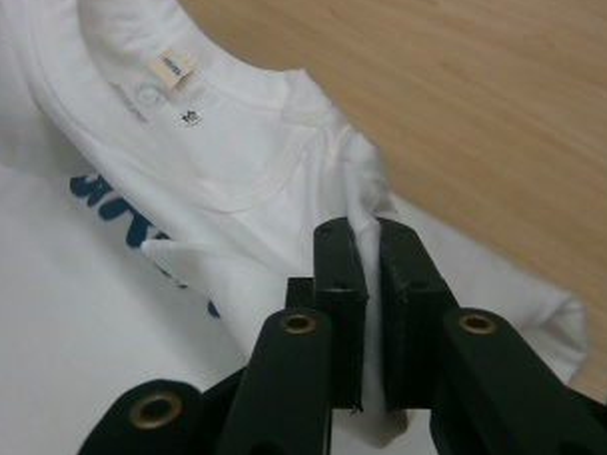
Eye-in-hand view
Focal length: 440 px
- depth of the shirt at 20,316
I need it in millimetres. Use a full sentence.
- From where the picture was taken, the shirt at 20,316 is about 202 mm away.
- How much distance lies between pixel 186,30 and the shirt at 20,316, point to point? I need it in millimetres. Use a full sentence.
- Measured in 3D, the distance from pixel 186,30 to the shirt at 20,316 is 147 mm.
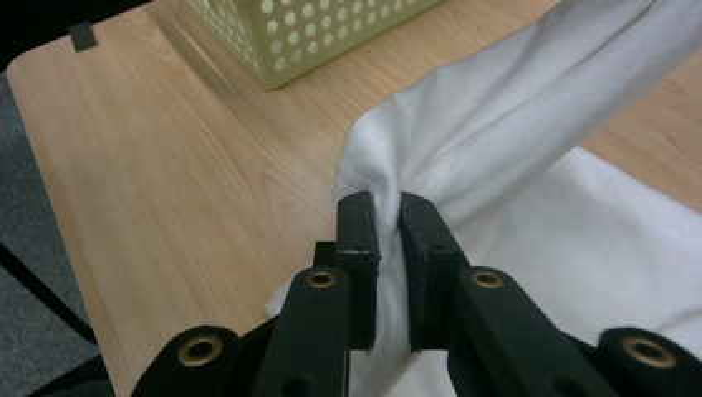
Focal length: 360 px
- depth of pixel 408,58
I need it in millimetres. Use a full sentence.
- From where the picture was taken, pixel 408,58 is about 304 mm away.
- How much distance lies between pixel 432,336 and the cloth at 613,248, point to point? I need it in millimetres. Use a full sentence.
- Measured in 3D, the distance from pixel 432,336 to the cloth at 613,248 is 176 mm.
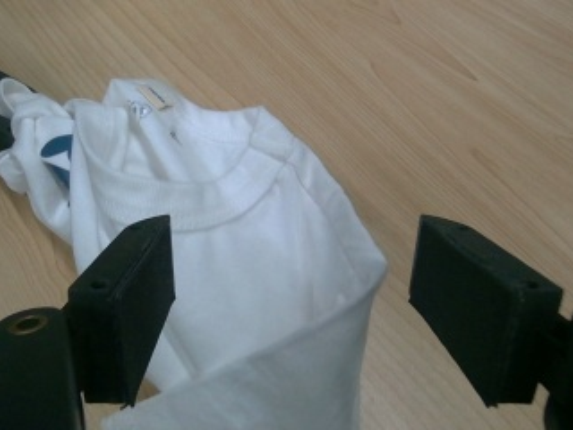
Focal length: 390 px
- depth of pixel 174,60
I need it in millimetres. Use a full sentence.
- From where the picture was taken, pixel 174,60 is about 260 mm away.
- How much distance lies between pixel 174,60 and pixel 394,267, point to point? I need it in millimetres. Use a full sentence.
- Measured in 3D, the distance from pixel 174,60 to pixel 394,267 is 195 mm.
